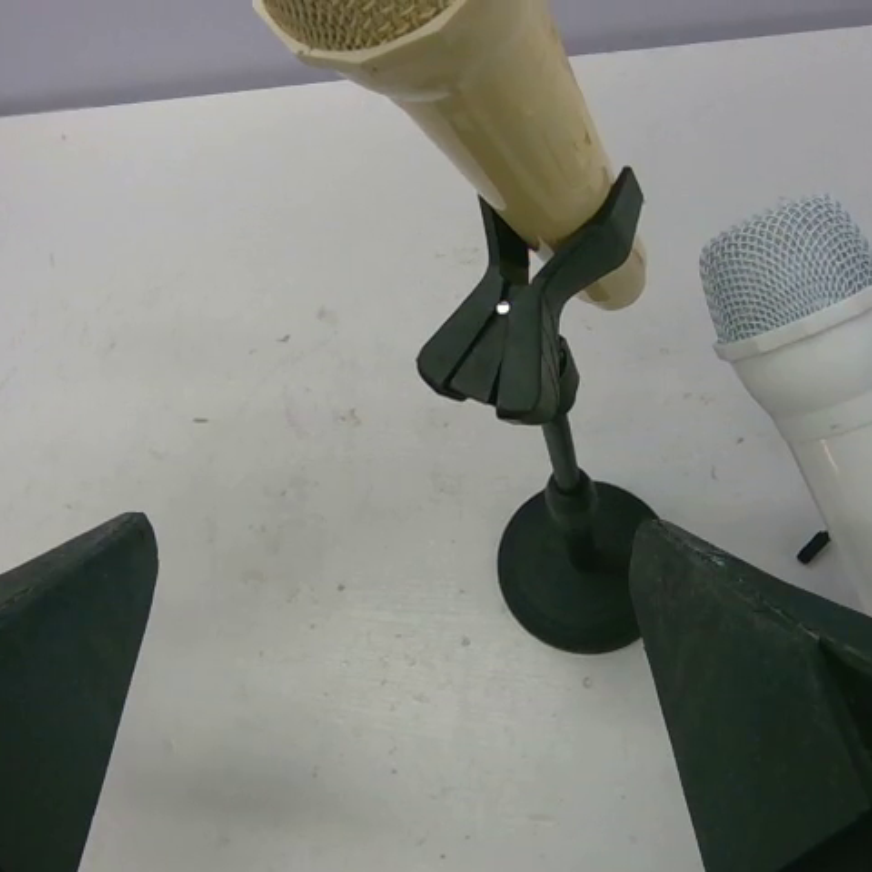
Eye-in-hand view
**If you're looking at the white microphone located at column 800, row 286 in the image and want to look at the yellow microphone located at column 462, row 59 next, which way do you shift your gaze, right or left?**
left

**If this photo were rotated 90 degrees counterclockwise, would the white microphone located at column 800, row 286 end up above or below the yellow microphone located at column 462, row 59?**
above

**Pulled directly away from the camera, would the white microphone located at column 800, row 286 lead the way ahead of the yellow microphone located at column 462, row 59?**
yes

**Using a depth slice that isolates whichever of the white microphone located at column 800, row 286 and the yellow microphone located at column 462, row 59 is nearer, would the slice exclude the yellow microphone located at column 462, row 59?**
no

